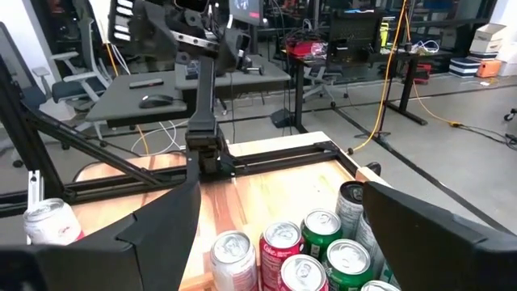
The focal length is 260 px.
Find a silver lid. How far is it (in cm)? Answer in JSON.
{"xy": [347, 254], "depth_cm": 33.7}
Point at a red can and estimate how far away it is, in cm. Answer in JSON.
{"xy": [280, 245], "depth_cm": 35.3}
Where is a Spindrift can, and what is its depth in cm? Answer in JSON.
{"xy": [349, 207], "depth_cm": 38.1}
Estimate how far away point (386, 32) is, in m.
2.422
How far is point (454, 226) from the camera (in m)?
0.067
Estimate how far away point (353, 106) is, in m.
3.459
